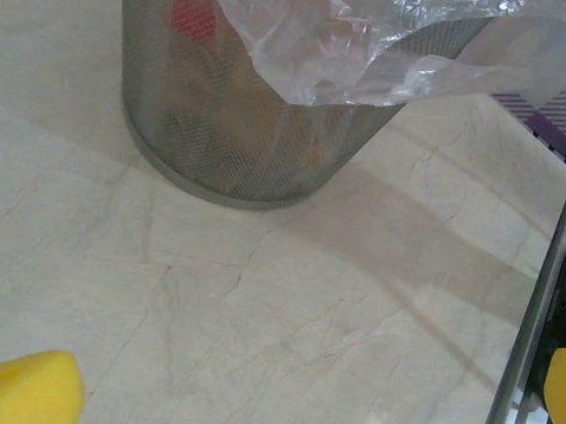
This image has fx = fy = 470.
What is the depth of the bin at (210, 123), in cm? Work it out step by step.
Real size ≈ 19.5 cm
Edge pixels: (124, 2), (328, 179)
Size in pixels = √((328 − 124)² + (179 − 2)²) = 270 px
Distance from the camera = focal length × real size / size in pixels = 470 × 19.5 / 270 = 33.9 cm
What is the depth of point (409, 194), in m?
0.48
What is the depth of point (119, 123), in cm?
38.7
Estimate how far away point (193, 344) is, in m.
0.33
